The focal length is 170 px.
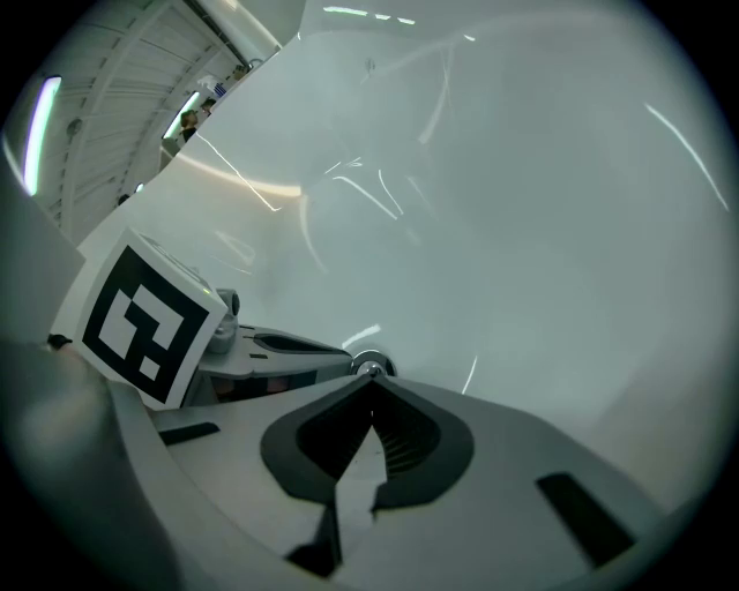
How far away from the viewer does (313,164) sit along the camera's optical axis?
54.1 centimetres

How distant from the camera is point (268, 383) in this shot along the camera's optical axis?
3.69 inches

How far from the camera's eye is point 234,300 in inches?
4.86

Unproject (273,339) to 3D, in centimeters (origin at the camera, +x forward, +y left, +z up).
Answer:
(14.2, 8.8, -4.4)

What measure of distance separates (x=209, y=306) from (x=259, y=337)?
76mm

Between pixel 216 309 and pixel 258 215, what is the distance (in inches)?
25.20

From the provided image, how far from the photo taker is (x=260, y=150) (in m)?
0.50

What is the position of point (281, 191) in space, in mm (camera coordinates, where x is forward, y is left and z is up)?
(585, 353, 393)

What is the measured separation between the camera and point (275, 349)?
0.12 m

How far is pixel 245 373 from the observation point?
8.1 centimetres

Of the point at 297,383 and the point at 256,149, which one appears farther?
the point at 256,149

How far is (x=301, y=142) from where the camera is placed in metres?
0.50

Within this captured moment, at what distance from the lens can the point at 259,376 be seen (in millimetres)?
89

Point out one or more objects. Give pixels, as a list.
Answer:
- stopper (370, 368)

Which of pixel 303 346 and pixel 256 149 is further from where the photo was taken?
pixel 256 149

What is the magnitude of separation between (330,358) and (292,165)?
2.379 feet

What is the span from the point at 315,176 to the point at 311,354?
654 millimetres
